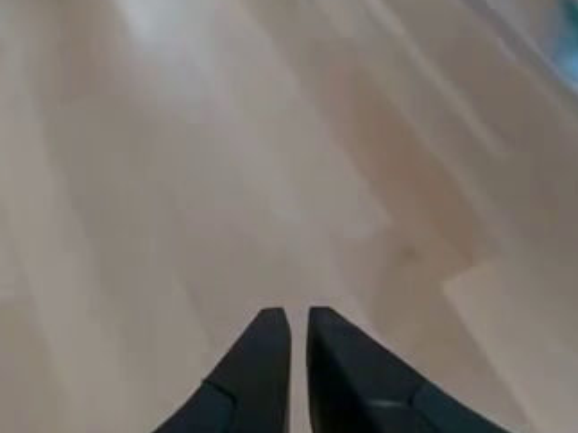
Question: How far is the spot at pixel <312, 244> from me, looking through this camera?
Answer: 37.8 cm

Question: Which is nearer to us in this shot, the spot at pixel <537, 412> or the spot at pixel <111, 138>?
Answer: the spot at pixel <537, 412>

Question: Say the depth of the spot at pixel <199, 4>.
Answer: 49.1 cm

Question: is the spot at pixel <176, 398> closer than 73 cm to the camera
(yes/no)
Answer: yes

